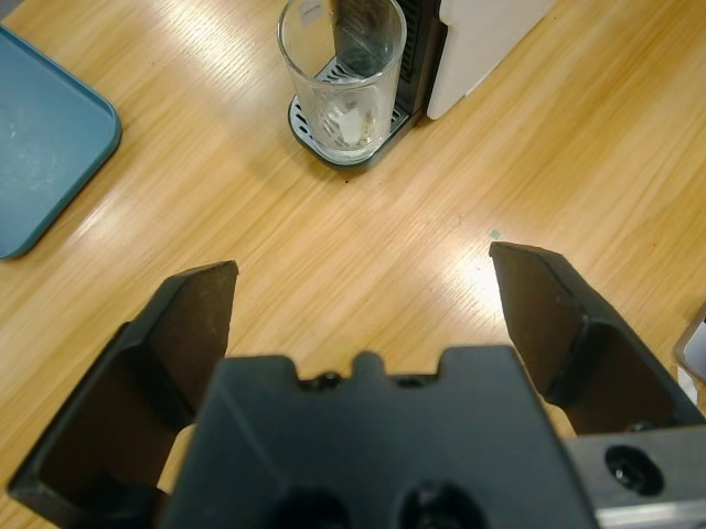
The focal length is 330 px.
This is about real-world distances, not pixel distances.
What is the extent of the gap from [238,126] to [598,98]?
1.076ft

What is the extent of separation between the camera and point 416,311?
0.878 ft

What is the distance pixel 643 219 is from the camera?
0.278m

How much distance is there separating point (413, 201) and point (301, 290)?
0.122 meters

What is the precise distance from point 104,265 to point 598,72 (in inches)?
18.69

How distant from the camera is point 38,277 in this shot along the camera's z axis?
0.273 m

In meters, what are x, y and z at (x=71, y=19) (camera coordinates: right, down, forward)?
(-0.292, -0.270, 0.312)

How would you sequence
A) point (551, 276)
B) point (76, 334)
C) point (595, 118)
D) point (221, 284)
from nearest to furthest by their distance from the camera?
1. point (551, 276)
2. point (221, 284)
3. point (76, 334)
4. point (595, 118)

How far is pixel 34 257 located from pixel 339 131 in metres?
0.282

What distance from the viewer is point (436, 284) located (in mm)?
271

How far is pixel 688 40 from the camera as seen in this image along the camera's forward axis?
1.002ft

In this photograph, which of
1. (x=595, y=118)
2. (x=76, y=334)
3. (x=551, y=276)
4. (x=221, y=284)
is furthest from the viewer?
(x=595, y=118)

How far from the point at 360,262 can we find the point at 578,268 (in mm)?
182

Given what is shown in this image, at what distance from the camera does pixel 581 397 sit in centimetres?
8.3

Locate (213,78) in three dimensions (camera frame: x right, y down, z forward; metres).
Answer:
(-0.135, -0.191, 0.300)

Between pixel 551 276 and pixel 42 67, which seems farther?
pixel 42 67

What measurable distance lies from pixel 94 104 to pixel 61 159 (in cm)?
5.9

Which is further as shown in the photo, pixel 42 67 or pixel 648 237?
pixel 42 67

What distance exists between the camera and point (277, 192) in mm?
284

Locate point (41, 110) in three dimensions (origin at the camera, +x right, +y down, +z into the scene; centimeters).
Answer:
(-29.7, -16.3, 29.3)

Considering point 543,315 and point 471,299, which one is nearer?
point 543,315

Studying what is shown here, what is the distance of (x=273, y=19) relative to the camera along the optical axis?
0.309 meters

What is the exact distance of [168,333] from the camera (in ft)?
0.262
